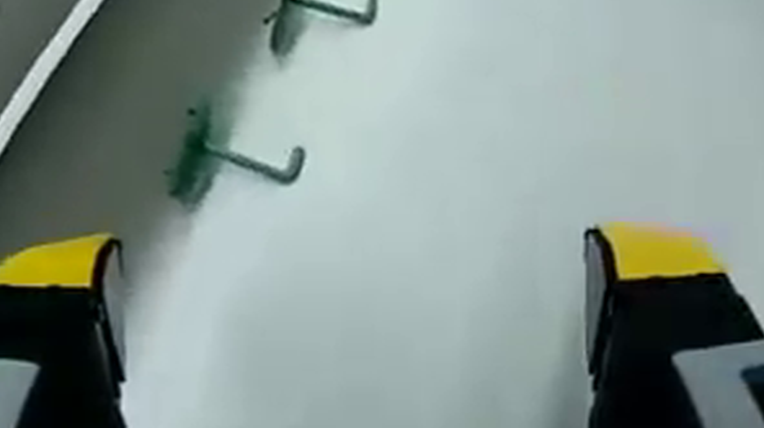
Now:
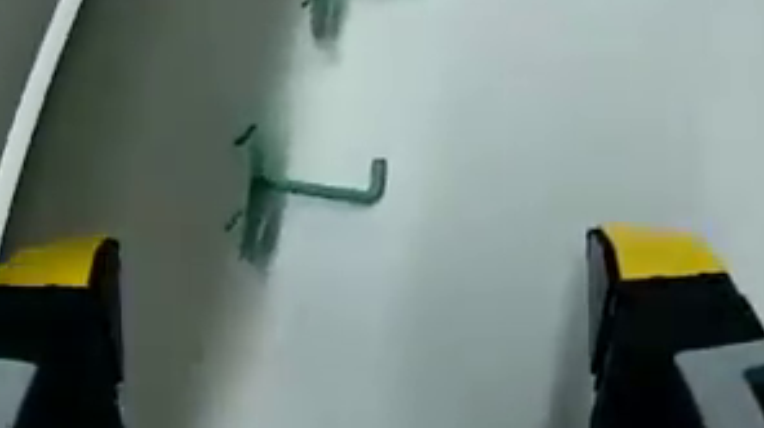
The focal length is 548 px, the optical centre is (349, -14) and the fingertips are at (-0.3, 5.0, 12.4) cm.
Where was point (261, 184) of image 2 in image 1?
[202, 149]
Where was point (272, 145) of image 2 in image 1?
[219, 121]
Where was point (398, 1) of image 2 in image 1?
[348, 31]
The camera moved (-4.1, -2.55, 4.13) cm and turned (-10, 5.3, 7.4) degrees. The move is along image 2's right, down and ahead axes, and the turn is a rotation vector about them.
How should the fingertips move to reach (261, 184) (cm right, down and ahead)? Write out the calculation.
In image 1: (202, 149)
Lens distortion: small
Without the rotation = (202, 149) rotated by (10, -5.3, -7.4) degrees = (169, 73)
Shift in y = 73 - 184 = -111 px
Pixels from centre = 73 - (-14) = 87 px
Depth = (focal length · move down - pixels from centre · move ahead) / shift = (548 · (-2.55) - 87 · 4.13) / (-111) = (-1397.4 - 359.31) / (-111) = -1756.71 / (-111) = 15.8 cm
Right of the camera ≈ -2.7 cm
Down from the camera ≈ 6.1 cm
Offset = (right, down, depth) - fingertips = (-2.7, 6.1, 15.8) - (-0.3, 5.0, 12.4) = (-2.4, 1.1, 3.4) cm
Is that point where the fingertips would close? no
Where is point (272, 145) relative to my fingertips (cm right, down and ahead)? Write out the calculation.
In image 1: (219, 121)
Lens distortion: small
Without the rotation = (219, 121) rotated by (10, -5.3, -7.4) degrees = (181, 44)
Shift in y = 44 - 145 = -101 px
Pixels from centre = 44 - (-14) = 58 px
Depth = (focal length · move down - pixels from centre · move ahead) / shift = (548 · (-2.55) - 58 · 4.13) / (-101) = (-1397.4 - 239.54) / (-101) = -1636.94 / (-101) = 16.2 cm
Right of the camera ≈ -2.4 cm
Down from the camera ≈ 4.9 cm
Offset = (right, down, depth) - fingertips = (-2.4, 4.9, 16.2) - (-0.3, 5.0, 12.4) = (-2.1, -0.1, 3.8) cm
Is that point where the fingertips would close? no
